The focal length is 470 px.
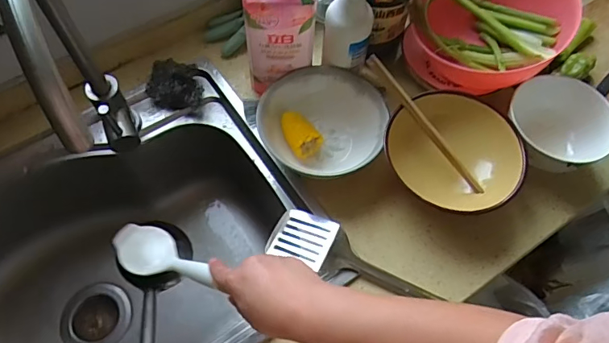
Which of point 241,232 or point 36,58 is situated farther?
point 241,232

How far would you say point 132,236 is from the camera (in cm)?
58.3

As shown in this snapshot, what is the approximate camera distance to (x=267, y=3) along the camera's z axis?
555mm

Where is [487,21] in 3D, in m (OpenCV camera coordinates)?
(0.254, -0.209, 0.647)

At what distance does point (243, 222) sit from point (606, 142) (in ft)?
1.742

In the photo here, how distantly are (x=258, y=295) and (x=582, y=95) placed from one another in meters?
0.479

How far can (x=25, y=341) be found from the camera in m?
0.708

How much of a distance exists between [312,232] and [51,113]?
0.352 metres

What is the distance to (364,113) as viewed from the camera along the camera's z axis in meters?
0.639

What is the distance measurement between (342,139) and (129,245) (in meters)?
0.312

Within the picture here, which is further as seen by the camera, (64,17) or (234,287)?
(64,17)

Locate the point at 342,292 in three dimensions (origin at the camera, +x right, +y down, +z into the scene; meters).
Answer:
(0.032, 0.101, 0.390)

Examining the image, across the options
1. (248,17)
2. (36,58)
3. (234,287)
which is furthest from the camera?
(248,17)

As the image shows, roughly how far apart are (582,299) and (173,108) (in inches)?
25.51

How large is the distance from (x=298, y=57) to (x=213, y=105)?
0.156m

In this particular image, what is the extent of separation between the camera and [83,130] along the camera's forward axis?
368mm

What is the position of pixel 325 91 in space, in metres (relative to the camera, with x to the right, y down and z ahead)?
(0.029, -0.114, 0.662)

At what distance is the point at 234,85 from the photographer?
2.351ft

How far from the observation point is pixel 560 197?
24.45 inches

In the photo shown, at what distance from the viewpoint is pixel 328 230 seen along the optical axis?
60.0 cm

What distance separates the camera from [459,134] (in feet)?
2.012

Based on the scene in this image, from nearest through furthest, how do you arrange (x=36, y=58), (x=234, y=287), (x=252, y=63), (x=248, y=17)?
(x=36, y=58), (x=234, y=287), (x=248, y=17), (x=252, y=63)

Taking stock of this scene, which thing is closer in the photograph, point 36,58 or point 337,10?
point 36,58
